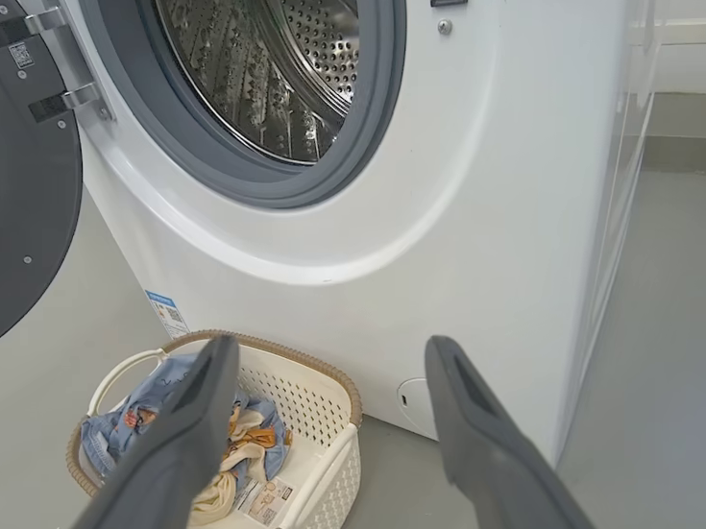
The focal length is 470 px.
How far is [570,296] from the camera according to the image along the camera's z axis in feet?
1.03

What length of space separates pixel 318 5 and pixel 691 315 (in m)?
0.60

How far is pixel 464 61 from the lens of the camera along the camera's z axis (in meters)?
0.28

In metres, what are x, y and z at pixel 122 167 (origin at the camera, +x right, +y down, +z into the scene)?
(-0.256, -0.108, 0.508)

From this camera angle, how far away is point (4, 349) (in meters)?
0.78

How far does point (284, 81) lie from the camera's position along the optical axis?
58.9 centimetres

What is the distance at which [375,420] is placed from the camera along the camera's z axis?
55.8 centimetres

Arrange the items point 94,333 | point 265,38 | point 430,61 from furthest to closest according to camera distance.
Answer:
point 94,333, point 265,38, point 430,61

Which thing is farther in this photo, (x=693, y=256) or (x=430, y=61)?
(x=693, y=256)

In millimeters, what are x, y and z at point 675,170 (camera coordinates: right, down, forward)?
(547, -160, 834)

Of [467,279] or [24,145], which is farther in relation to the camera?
[24,145]

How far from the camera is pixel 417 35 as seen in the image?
0.28m

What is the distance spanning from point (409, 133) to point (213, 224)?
0.26 metres

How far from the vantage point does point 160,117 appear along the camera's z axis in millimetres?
453

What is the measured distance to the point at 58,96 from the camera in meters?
0.45

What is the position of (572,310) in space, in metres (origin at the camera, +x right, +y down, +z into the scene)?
(0.144, 0.031, 0.321)

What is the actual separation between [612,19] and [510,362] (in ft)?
0.80

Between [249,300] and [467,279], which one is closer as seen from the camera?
[467,279]

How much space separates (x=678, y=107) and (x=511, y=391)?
0.77 metres

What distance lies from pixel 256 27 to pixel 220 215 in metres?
0.26

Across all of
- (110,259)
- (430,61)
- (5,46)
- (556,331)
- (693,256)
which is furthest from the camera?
(110,259)

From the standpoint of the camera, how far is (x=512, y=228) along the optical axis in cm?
30.8

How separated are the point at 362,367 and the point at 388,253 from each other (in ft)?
0.53
